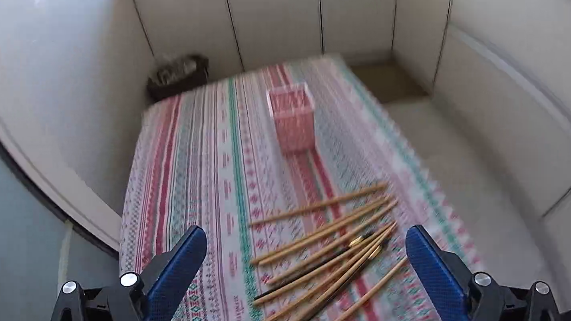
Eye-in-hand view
How much length does the pink lattice holder have? Measure in cm.
Answer: 12.2 centimetres.
Guess how far the patterned cloth is from the lens. Measure in cm.
Answer: 47.0 centimetres.
Width across the pink lattice holder, please. Measure in cm.
Answer: 6.6 centimetres.
